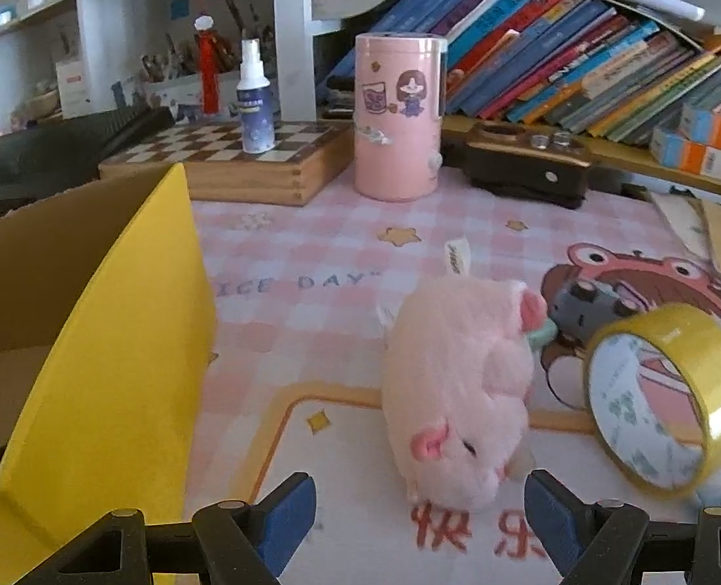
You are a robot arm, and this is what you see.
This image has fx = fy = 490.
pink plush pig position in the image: (462, 396)
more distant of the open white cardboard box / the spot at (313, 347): not in view
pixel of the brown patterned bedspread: brown patterned bedspread not visible
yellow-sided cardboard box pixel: (93, 344)
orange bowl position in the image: not visible
